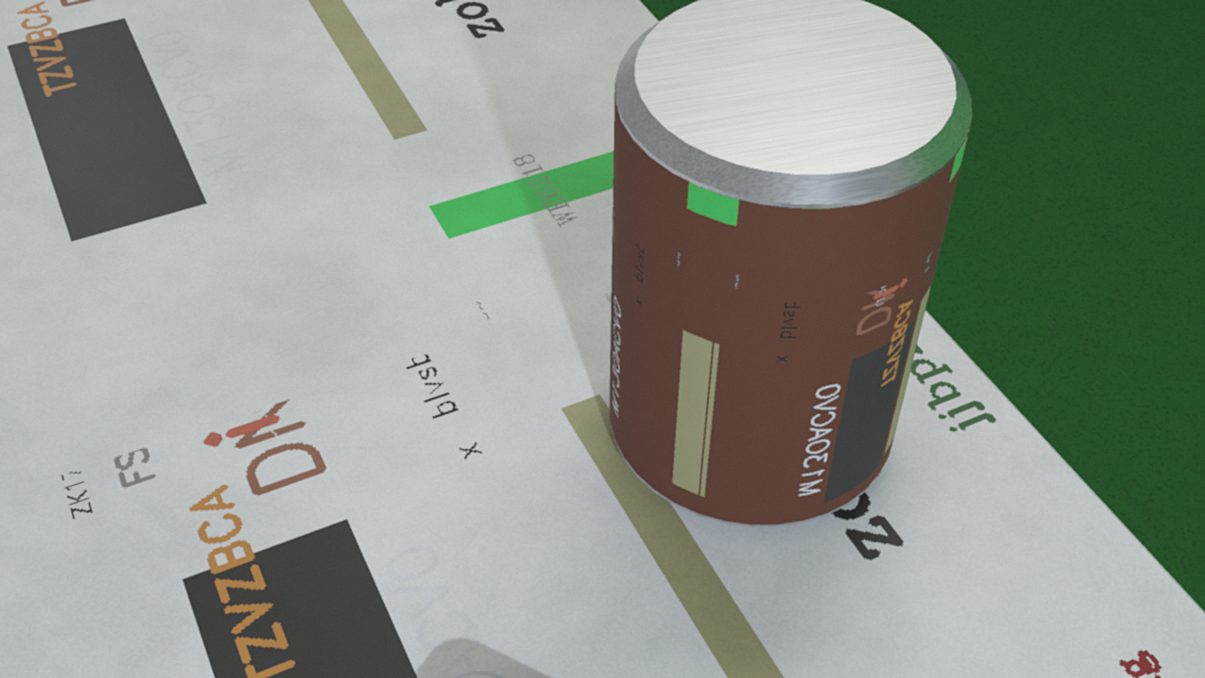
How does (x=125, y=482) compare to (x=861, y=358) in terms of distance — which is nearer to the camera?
(x=861, y=358)

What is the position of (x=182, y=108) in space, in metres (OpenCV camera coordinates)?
(-0.139, -0.076, 0.458)

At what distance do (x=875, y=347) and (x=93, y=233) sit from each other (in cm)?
24.4

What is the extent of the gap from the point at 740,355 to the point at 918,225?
4.6 centimetres

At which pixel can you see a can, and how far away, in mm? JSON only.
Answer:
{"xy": [774, 248], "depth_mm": 270}

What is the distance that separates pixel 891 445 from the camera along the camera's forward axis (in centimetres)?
35.8

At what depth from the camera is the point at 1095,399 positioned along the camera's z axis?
5.184ft

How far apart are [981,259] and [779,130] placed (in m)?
1.541

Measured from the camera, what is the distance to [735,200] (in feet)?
0.868

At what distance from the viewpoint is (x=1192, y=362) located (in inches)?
63.89

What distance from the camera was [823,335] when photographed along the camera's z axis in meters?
0.288

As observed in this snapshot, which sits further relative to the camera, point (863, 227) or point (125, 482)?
point (125, 482)

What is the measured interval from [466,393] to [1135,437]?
4.378 feet

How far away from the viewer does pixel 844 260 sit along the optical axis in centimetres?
27.3

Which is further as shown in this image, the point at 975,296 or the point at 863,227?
the point at 975,296

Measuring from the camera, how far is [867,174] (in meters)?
0.263

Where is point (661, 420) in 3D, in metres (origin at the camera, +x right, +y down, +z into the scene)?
(0.014, 0.019, 0.322)

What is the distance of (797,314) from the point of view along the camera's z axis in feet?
0.928
